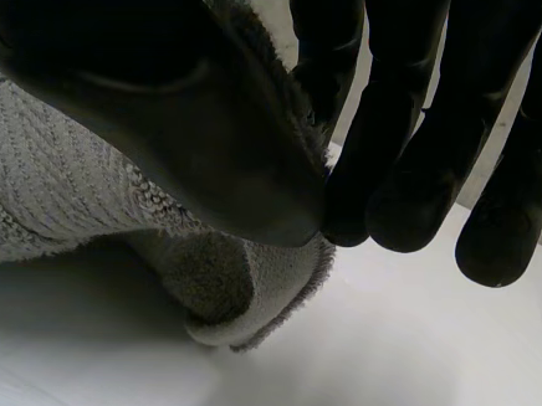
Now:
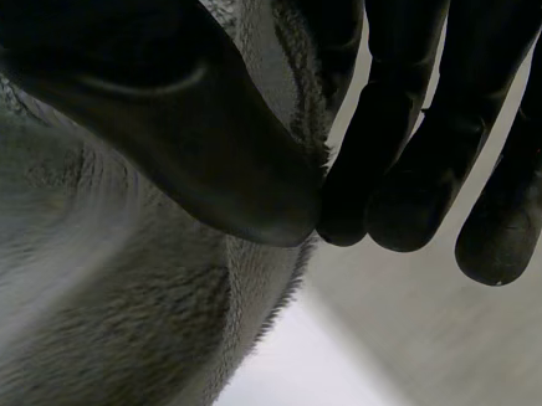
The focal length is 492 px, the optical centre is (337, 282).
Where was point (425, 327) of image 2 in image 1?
hidden
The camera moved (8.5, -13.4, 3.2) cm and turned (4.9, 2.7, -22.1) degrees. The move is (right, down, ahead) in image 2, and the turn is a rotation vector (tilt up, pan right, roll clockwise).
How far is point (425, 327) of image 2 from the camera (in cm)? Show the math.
Match in image 1: hidden, so can't triangulate
Estimated depth ~ 58.7 cm
